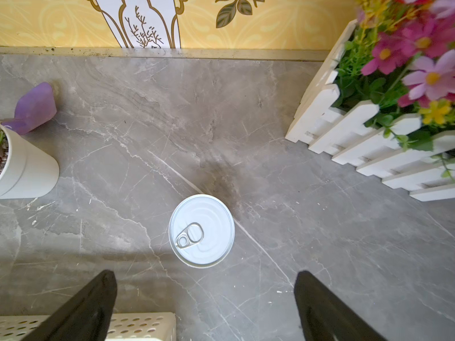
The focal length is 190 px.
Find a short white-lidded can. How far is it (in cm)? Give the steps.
Position in the image: (200, 232)
Opposite edges: (168, 231), (234, 231)
Size in pixels = 234 − 168 = 66 px
Actual size ≈ 7.6 cm
Depth = focal length × actual size ÷ size in pixels = 190 × 7.6 ÷ 66 = 21.9 cm
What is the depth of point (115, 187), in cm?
30.2
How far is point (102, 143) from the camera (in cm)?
32.1
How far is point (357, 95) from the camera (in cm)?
19.2
